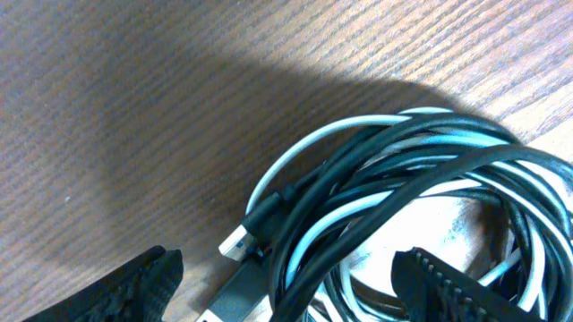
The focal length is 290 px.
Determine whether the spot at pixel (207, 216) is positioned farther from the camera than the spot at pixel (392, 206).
Yes.

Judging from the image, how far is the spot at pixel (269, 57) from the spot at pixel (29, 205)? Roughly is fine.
Roughly 11 centimeters.

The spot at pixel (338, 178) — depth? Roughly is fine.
Roughly 9 centimeters.

